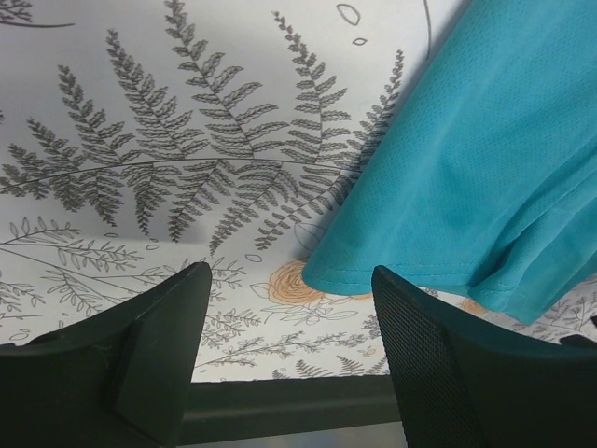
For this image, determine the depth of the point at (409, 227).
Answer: Close to 17.4 centimetres.
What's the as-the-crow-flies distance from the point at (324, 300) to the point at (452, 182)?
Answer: Somewhere around 9.7 centimetres.
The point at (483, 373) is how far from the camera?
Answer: It's 6.0 centimetres away.
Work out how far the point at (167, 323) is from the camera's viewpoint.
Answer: Roughly 10.0 centimetres.
